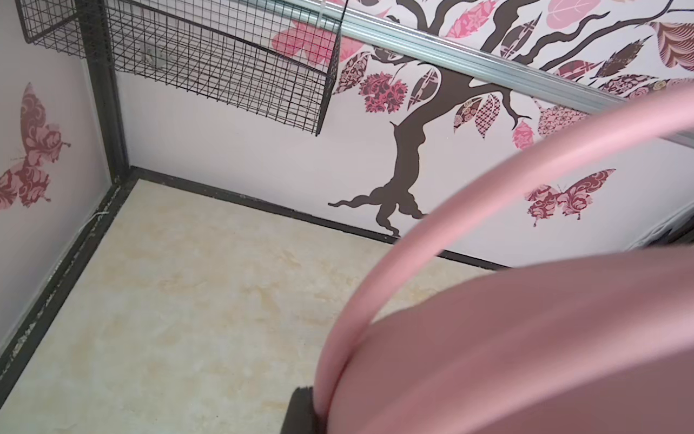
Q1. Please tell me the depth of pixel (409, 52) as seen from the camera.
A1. Approx. 54.7 cm

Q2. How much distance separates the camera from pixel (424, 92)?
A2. Approx. 64.9 cm

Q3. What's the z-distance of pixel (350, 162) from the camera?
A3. Approx. 75.9 cm

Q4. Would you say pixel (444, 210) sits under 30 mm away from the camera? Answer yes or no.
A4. No

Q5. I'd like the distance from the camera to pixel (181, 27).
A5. Approx. 52.4 cm

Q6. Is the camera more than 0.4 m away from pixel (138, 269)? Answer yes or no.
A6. Yes

